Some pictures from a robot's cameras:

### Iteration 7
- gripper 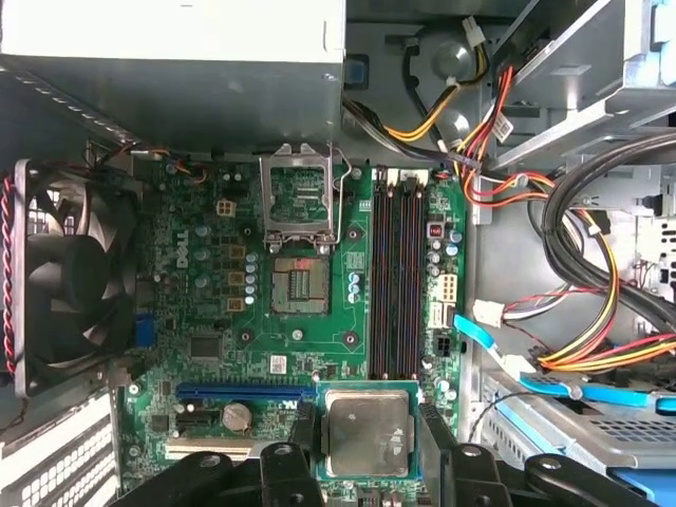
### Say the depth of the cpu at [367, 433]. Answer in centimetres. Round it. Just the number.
15


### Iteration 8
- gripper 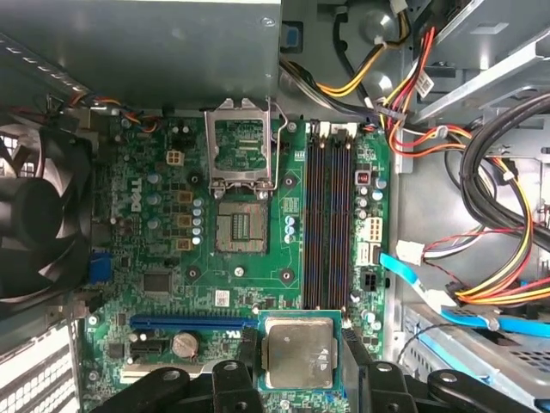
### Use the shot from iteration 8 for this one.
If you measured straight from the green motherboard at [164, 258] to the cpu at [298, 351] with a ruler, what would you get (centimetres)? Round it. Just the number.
16

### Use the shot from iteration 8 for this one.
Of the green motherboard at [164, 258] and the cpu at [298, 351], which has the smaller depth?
cpu

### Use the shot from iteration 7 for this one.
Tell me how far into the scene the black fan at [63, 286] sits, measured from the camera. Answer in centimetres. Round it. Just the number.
18

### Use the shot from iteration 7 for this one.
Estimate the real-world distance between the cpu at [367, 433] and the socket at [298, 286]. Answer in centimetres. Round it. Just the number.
16

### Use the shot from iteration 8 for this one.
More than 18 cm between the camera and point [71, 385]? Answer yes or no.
yes

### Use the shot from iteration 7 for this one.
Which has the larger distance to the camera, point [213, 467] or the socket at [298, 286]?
socket at [298, 286]

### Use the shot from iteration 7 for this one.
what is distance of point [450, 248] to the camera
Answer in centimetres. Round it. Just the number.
29

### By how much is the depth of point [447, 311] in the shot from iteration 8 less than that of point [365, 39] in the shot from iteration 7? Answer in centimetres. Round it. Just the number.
8

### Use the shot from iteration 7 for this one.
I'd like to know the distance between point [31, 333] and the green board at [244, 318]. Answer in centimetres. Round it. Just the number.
15

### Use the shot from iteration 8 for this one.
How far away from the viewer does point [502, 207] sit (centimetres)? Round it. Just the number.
24

